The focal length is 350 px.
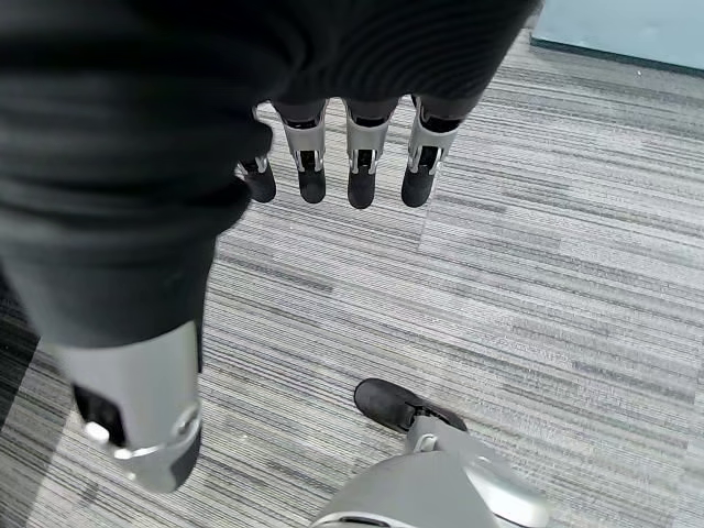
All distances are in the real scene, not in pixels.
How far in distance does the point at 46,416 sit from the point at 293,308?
0.525m

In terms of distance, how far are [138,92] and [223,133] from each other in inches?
0.64

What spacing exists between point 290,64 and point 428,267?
56.0cm

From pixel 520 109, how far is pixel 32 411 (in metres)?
1.085

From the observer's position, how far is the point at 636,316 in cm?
54.0

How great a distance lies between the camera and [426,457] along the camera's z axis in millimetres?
265

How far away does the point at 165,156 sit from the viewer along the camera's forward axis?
0.057 meters

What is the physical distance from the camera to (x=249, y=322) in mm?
636

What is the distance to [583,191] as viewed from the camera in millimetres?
588

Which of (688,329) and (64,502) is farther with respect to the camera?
(64,502)

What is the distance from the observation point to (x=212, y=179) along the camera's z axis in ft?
0.228

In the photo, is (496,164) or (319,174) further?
(496,164)

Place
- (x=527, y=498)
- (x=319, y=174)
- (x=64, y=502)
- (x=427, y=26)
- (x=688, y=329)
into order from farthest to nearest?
(x=64, y=502) > (x=688, y=329) > (x=527, y=498) > (x=319, y=174) > (x=427, y=26)

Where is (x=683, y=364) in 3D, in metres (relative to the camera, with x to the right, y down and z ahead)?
(0.520, 0.125, 0.518)

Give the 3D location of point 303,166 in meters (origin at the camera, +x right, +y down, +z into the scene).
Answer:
(-0.016, -0.055, 0.166)

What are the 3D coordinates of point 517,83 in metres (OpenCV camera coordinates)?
(0.334, -0.367, 0.646)

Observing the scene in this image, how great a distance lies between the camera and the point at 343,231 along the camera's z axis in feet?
2.105

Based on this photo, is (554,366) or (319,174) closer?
(319,174)

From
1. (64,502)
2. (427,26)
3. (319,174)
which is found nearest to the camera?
(427,26)

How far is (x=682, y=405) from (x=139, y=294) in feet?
2.381

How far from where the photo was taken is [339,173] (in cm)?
66.9

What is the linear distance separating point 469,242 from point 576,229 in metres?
0.171

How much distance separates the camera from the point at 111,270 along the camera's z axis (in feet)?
0.202
